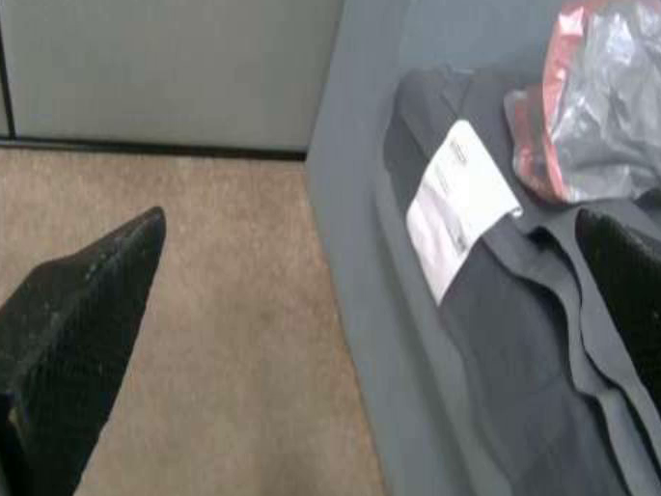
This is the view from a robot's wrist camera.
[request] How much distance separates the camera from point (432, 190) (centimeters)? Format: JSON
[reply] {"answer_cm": 38}
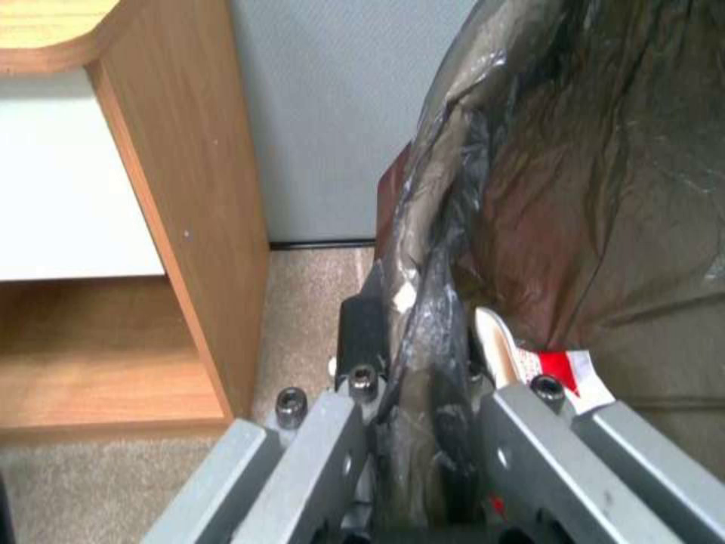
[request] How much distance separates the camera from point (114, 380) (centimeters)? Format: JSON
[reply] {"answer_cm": 54}
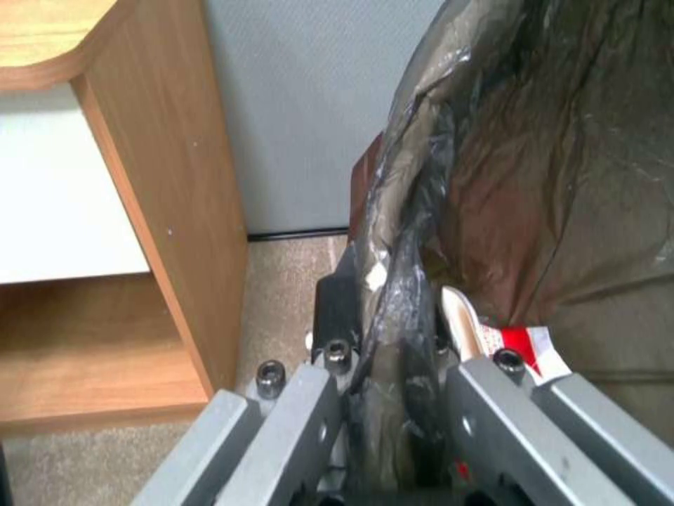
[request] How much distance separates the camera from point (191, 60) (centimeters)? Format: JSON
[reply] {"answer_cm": 45}
